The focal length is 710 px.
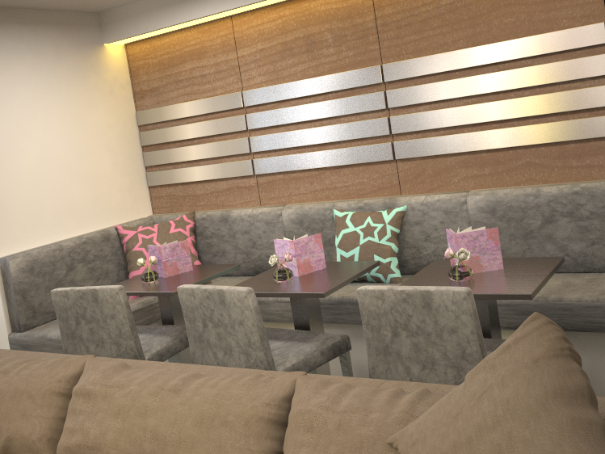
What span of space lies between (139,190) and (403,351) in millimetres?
2784

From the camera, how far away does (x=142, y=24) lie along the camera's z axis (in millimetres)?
4207

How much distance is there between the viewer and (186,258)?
357 cm

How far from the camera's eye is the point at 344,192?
396 centimetres

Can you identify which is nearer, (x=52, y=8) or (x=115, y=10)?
(x=52, y=8)

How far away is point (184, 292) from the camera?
107 inches

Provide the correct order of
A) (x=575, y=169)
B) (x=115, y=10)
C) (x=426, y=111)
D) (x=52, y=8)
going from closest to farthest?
(x=575, y=169) < (x=426, y=111) < (x=52, y=8) < (x=115, y=10)

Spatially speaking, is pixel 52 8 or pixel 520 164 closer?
pixel 520 164

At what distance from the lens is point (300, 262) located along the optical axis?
310 centimetres

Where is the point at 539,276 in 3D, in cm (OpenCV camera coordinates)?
(82, 17, 254)

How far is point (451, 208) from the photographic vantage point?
3478 millimetres

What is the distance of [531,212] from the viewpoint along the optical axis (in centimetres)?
329

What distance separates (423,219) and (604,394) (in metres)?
1.09

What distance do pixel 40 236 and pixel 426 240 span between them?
83.1 inches

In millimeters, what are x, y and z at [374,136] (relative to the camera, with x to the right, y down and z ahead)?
(382, -480, 3795)

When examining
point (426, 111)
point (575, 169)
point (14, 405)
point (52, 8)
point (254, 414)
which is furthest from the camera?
point (52, 8)

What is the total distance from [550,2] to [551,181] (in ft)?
2.68

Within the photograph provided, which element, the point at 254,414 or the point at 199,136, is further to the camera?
the point at 199,136

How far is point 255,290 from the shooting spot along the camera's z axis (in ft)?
9.69

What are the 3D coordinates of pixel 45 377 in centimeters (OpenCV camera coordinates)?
(-81, 48, 227)

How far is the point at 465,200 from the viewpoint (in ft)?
11.3

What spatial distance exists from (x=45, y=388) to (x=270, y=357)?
0.77m

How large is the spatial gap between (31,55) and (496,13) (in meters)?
2.53
